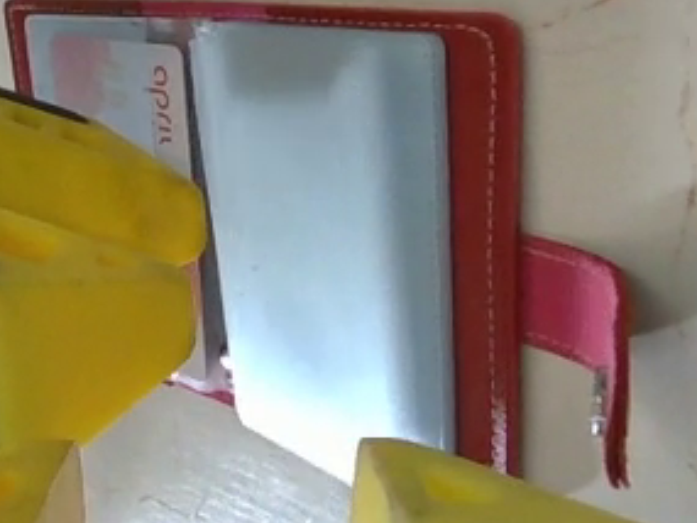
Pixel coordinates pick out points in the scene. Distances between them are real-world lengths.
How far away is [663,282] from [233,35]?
0.10 m

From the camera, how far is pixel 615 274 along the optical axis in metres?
0.17

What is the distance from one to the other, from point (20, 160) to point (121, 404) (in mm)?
65

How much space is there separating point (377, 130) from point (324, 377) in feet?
0.19

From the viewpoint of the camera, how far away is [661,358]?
0.565 ft

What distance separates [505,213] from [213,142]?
7.1cm

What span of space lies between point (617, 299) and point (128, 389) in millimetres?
83

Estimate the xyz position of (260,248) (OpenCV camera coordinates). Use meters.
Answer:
(-0.020, -0.003, 0.213)

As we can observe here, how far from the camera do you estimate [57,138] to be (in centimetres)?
18.3

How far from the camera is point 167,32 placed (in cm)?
21.8

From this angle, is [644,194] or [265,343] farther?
[265,343]

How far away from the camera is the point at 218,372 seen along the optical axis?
246 millimetres

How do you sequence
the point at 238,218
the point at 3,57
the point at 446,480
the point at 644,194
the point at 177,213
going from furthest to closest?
the point at 3,57 → the point at 238,218 → the point at 177,213 → the point at 644,194 → the point at 446,480

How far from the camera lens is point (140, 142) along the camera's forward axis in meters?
0.23

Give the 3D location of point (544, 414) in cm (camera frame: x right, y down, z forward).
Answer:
(3.6, 2.8, 19.1)

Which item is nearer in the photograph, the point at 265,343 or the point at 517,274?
the point at 517,274

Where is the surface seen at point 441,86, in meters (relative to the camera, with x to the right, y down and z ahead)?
(0.016, -0.031, 0.174)

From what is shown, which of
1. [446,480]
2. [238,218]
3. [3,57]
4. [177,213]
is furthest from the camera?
[3,57]

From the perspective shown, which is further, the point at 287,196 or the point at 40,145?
the point at 287,196

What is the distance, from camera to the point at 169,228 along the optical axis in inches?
7.46

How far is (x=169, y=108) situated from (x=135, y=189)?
0.04 metres

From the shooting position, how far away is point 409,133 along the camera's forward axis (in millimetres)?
179

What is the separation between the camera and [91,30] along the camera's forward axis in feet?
0.77
